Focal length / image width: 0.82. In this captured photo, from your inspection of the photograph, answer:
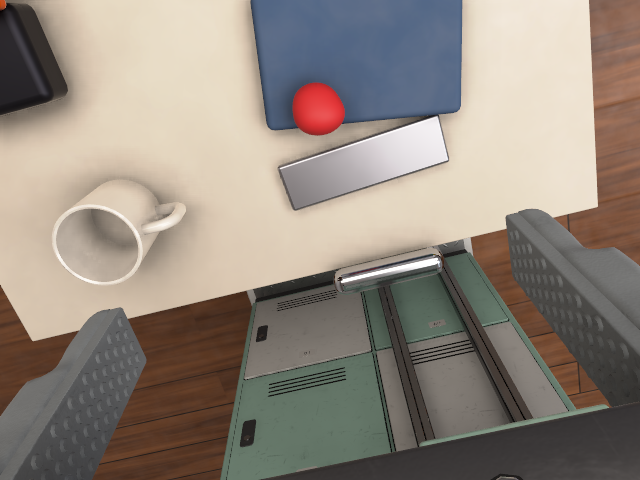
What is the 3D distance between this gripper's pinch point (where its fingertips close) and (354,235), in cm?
45.9

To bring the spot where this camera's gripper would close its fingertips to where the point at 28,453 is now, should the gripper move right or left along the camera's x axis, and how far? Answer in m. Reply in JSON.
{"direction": "left", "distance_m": 0.055}

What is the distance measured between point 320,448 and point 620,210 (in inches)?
43.77

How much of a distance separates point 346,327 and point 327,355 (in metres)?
0.09

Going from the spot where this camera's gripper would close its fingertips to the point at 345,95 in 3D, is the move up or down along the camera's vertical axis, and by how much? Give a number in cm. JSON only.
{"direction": "up", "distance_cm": 15.9}

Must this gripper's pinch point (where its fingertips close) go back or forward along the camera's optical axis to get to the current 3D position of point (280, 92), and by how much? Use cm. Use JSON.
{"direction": "forward", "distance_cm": 36.9}

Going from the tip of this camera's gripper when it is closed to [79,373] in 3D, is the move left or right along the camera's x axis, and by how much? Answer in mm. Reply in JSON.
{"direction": "left", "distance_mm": 56}

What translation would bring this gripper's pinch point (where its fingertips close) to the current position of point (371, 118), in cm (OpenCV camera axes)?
(5.3, -13.8, 38.2)

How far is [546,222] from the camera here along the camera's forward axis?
132 mm

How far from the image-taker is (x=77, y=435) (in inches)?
4.60

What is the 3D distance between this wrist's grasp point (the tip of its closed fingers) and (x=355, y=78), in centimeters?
40.6

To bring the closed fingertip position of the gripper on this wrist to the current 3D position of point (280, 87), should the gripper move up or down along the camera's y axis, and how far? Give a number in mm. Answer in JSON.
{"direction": "up", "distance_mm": 165}

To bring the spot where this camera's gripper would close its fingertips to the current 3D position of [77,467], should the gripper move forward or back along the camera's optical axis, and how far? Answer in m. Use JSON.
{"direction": "back", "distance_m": 0.037}

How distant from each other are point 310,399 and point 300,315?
0.29m

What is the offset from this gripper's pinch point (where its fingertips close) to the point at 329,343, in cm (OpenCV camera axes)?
(2.0, 19.6, 91.8)

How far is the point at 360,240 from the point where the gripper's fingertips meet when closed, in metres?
0.46

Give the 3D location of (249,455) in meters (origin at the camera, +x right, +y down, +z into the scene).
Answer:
(-0.113, 0.347, 0.847)

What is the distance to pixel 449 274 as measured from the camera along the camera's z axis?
113.5 cm

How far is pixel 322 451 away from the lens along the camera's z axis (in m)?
0.81

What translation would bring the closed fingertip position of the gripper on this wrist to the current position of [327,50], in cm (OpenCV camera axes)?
(0.8, -19.7, 35.4)
